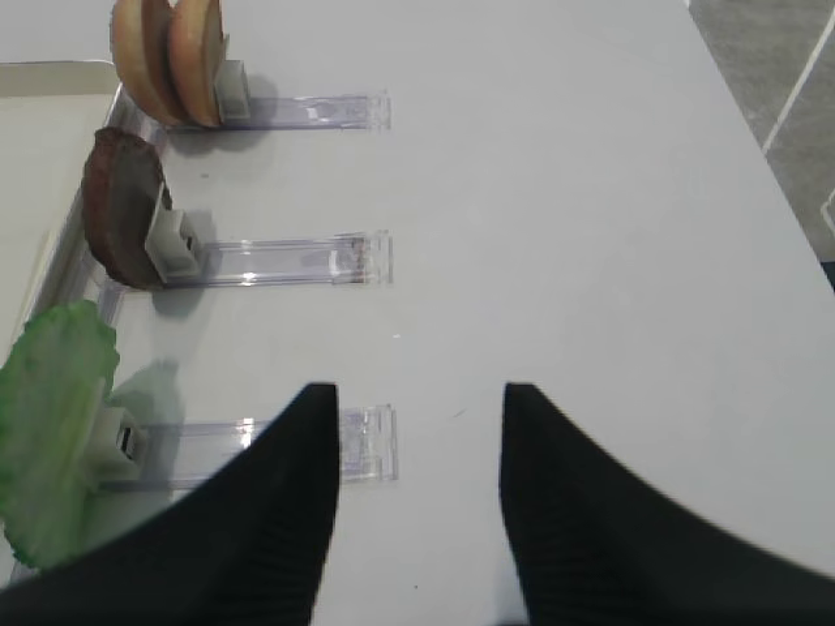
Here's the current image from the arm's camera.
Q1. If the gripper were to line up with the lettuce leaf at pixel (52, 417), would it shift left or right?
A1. left

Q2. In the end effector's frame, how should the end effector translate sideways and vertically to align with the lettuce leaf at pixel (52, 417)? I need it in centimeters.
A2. 15.1 cm to the left and 7.8 cm down

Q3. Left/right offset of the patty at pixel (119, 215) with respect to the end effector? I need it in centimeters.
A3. 15.5 cm to the left

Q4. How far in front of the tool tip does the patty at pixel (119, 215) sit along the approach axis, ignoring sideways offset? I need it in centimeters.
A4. 22.1 cm

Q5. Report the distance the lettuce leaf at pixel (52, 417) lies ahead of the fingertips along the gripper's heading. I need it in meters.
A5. 0.125 m

